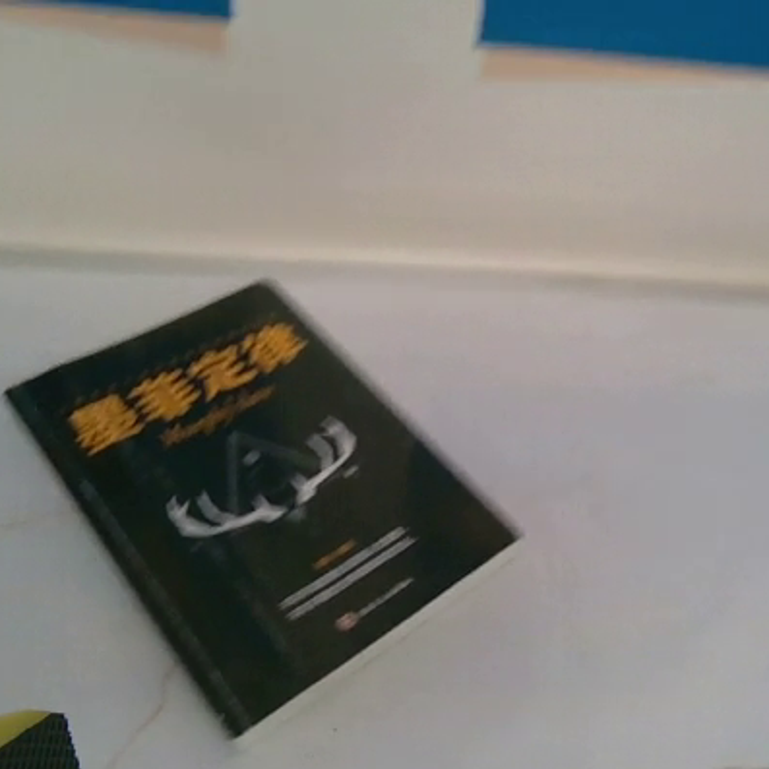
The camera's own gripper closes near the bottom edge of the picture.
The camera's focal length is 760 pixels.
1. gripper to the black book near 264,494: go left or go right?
Left
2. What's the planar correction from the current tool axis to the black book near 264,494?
Left: 8.0 cm; down: 8.5 cm
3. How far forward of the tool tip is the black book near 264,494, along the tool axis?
22.6 cm
